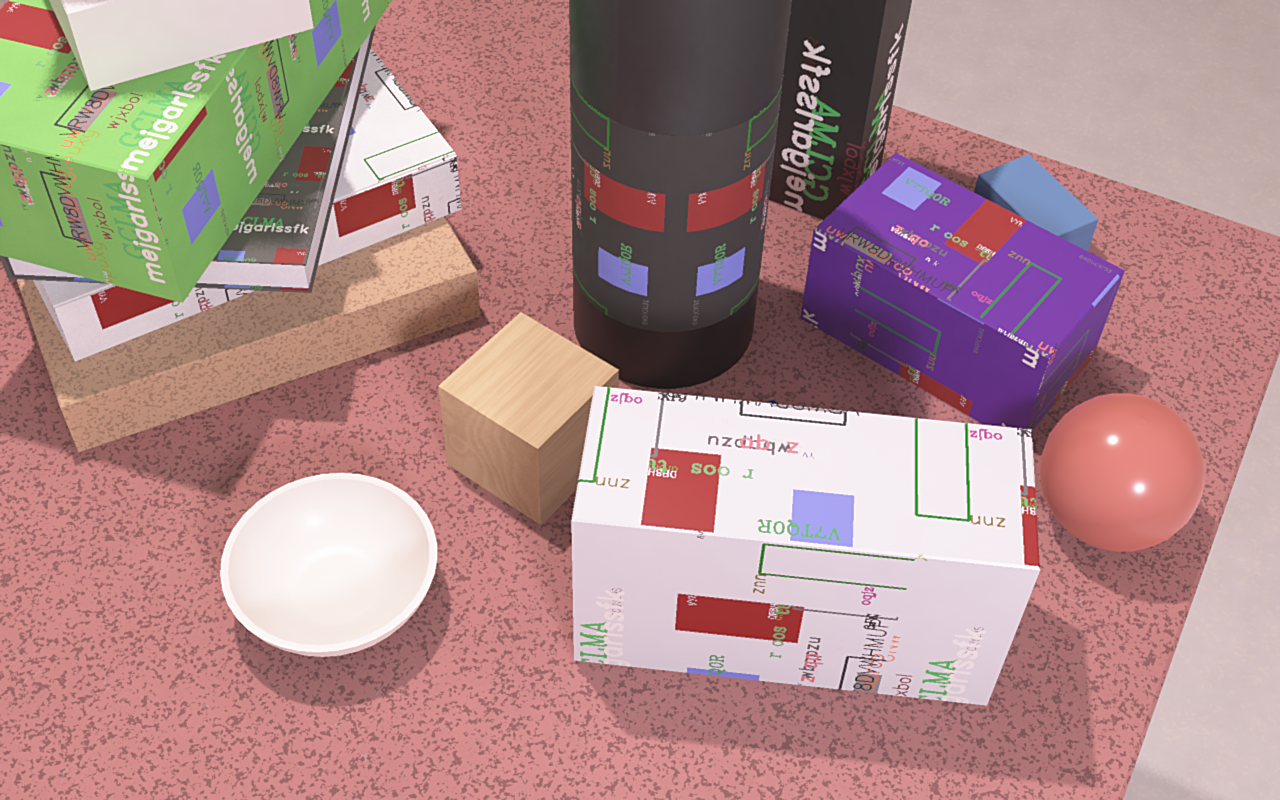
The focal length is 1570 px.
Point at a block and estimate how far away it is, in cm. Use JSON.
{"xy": [523, 415], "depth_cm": 65.6}
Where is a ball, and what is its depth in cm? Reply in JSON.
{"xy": [1122, 472], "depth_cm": 63.8}
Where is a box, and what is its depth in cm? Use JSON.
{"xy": [802, 544], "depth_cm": 56.4}
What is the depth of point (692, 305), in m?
0.696
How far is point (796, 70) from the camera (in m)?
0.753
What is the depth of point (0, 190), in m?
0.630
